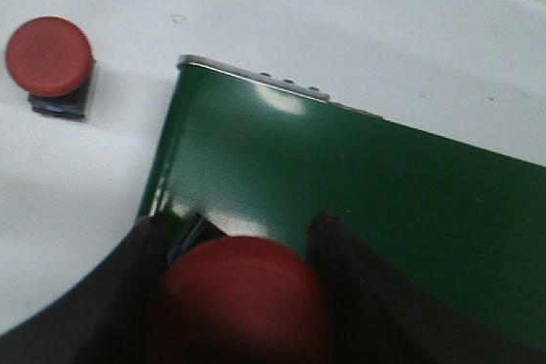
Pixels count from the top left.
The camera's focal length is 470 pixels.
- Across, is the red button at column 48, row 59 bigger than 90 millimetres? Answer yes or no.
- No
- For this image, determine the depth of the red button at column 48, row 59. Report lengths in millimeters.
- 223 millimetres
